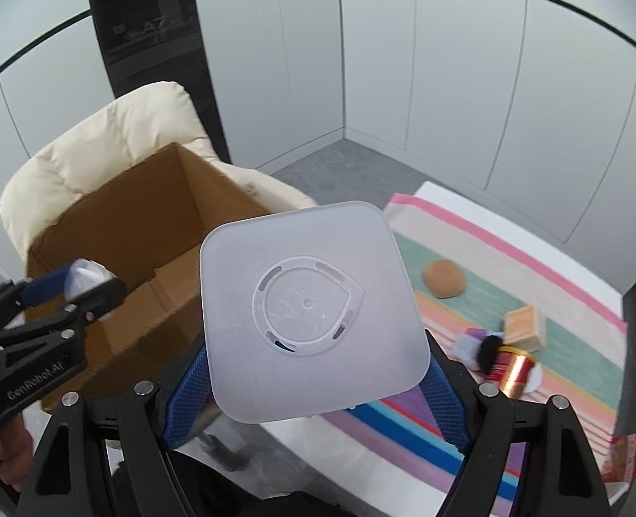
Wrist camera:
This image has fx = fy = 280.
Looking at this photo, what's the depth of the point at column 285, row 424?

283 millimeters

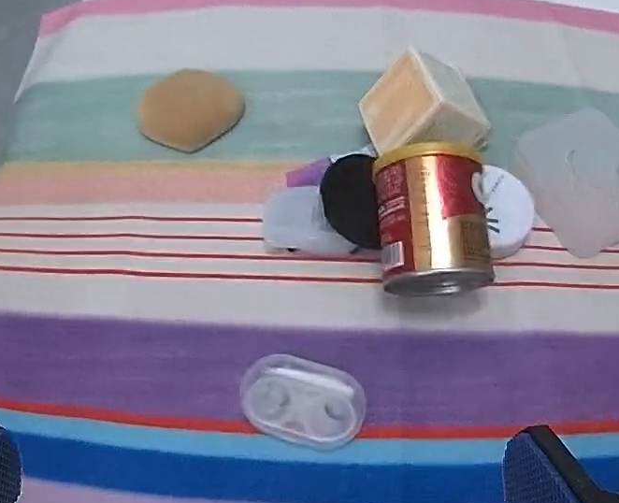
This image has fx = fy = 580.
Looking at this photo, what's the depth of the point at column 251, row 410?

255 millimeters

